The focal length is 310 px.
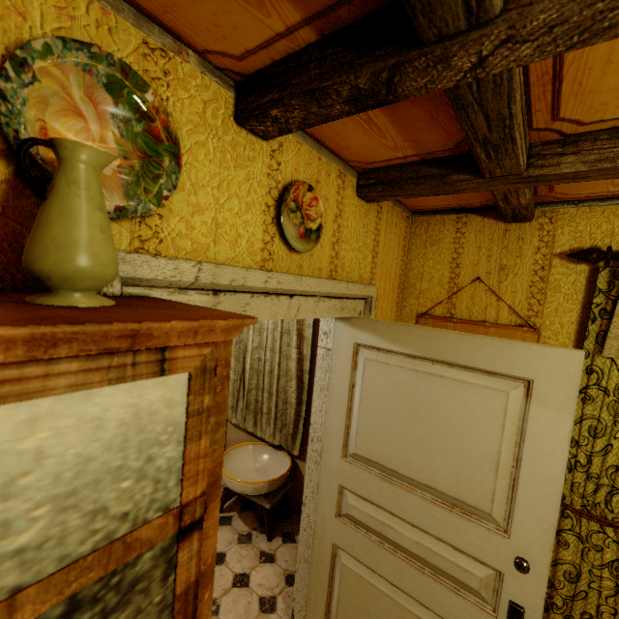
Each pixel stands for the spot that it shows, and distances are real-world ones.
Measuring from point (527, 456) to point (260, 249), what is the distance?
54.0 inches

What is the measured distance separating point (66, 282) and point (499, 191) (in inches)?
68.2

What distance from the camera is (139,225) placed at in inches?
33.6

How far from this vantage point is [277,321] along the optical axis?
3176mm

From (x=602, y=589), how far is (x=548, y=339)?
1352 mm

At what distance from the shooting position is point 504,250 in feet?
6.72

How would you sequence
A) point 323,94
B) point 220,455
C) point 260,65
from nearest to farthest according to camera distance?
point 220,455
point 323,94
point 260,65

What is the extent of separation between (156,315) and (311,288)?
94 centimetres

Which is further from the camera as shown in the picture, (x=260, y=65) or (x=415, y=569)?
(x=415, y=569)

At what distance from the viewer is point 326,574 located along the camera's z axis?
1872mm

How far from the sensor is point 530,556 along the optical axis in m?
1.26

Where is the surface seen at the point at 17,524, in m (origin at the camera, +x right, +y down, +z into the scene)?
(-0.34, 0.25, 0.36)

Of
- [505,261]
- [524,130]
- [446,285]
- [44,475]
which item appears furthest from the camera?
[446,285]

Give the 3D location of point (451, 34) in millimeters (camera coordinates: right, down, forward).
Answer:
(291, -566, 636)

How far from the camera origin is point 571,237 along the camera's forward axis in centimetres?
184

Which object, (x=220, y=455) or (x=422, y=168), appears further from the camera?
(x=422, y=168)

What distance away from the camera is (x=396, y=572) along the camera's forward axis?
1.61 m

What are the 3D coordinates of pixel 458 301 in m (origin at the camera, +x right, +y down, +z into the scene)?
(1.07, -0.06, 2.22)

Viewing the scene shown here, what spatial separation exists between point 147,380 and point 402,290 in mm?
2246

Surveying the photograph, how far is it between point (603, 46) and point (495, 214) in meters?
1.42

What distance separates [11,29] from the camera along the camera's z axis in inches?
24.4

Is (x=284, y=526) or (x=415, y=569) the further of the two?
(x=284, y=526)

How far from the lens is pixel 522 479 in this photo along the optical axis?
128 cm
